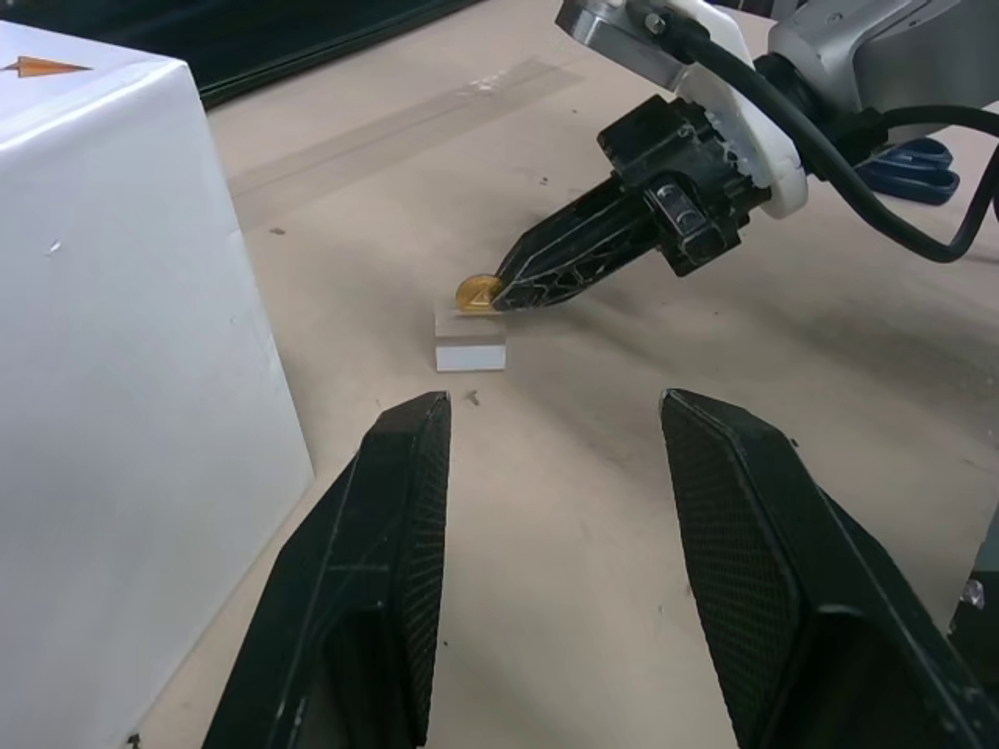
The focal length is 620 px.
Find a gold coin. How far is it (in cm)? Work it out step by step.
Location: (476, 292)
Edge pixels: (456, 294), (497, 294)
Apparent size = 497 - 456 = 41 px
Real size ≈ 1.7 cm
Distance = focal length * real size / apparent size = 620 * 1.7 / 41 = 25.7 cm
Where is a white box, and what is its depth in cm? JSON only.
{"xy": [153, 459], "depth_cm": 14.5}
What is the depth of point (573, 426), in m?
0.23
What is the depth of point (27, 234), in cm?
10.4
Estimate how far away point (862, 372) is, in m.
0.26
